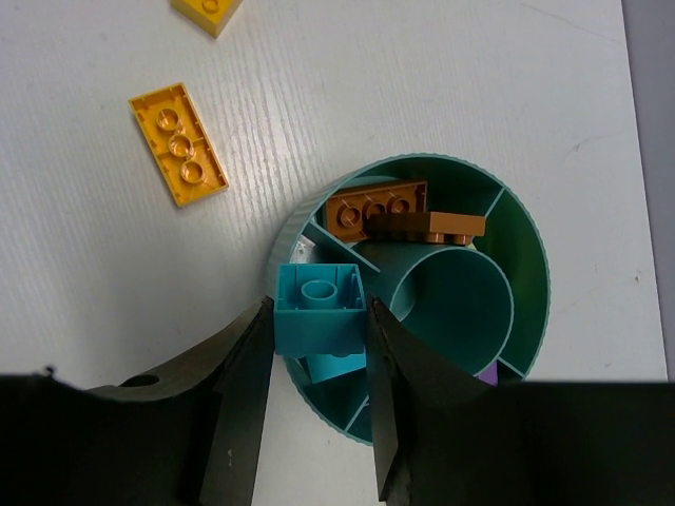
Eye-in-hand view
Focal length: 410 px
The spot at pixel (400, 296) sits 27.5 centimeters from the camera.
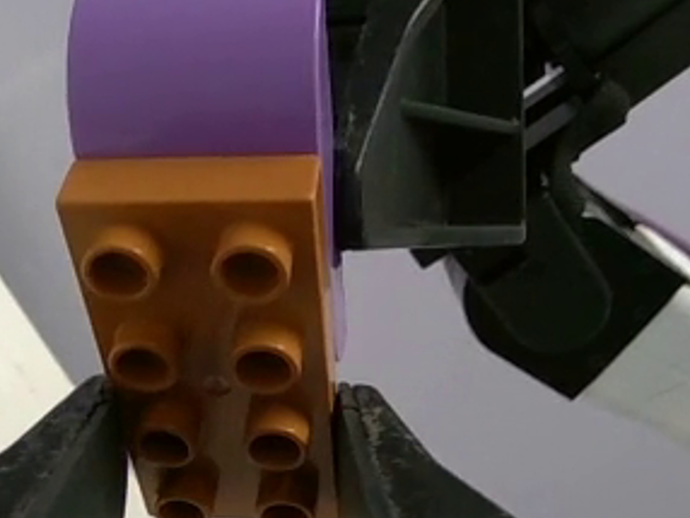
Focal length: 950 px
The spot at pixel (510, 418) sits 74.6 centimeters from the camera.
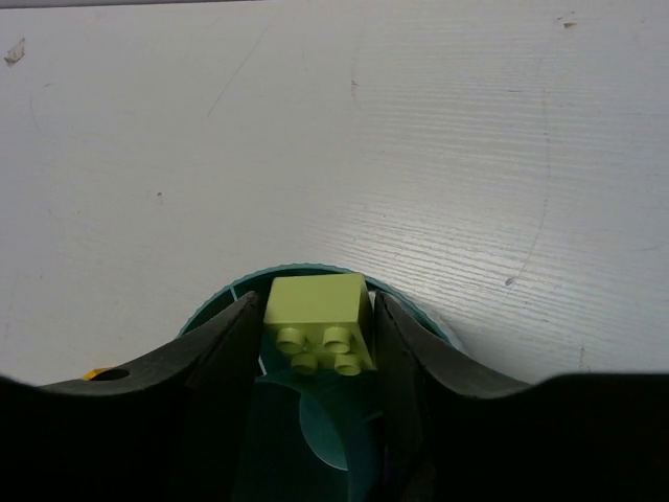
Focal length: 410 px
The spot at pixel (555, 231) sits 22.7 centimeters from the camera.
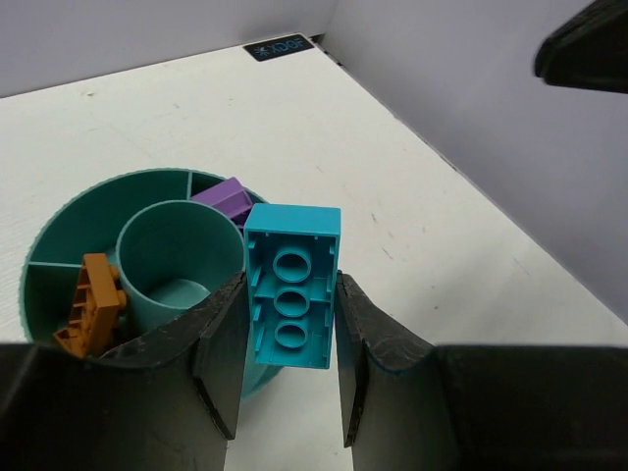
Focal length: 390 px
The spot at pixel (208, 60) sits 46.4 centimeters from the camera.
